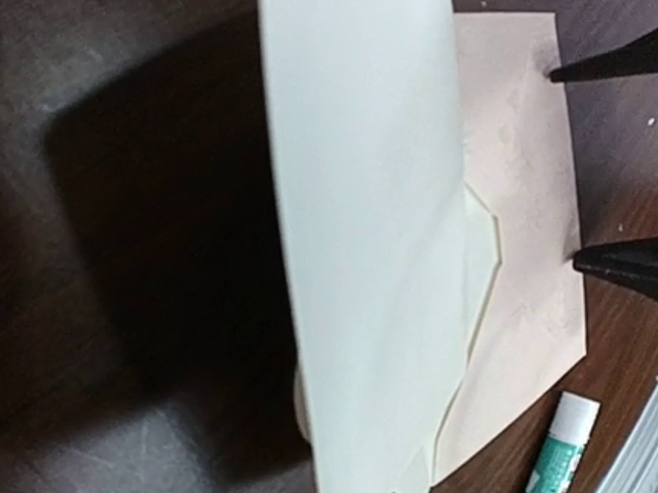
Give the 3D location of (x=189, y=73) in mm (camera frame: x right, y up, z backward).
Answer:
(-32, 41, -112)

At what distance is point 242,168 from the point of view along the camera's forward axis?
0.401 feet

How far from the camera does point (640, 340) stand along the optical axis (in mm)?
279

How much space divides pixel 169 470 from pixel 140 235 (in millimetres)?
60

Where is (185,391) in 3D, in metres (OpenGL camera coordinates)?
(-0.035, -0.035, -0.119)

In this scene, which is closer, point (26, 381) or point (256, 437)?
point (26, 381)

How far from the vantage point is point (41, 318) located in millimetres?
98

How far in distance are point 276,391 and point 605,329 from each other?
195 millimetres

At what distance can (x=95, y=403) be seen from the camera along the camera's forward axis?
0.106 m

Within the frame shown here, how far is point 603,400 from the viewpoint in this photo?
0.846ft

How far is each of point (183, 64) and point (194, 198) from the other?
1.25 inches

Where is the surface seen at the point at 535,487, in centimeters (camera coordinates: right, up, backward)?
(9.8, -11.2, -20.9)

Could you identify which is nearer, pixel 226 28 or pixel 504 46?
pixel 226 28

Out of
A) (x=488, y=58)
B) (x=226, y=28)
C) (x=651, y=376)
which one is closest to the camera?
(x=226, y=28)

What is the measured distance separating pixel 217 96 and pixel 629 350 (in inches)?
10.92

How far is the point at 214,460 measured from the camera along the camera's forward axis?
12.5cm

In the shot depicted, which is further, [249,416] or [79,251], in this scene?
[249,416]

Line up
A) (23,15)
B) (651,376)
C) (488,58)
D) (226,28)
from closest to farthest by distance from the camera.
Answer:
(23,15) → (226,28) → (488,58) → (651,376)

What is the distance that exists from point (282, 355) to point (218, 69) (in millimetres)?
75

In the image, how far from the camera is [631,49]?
0.152 meters

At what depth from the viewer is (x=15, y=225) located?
9.4 centimetres

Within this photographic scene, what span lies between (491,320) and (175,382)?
0.384ft

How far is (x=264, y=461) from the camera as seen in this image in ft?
0.439
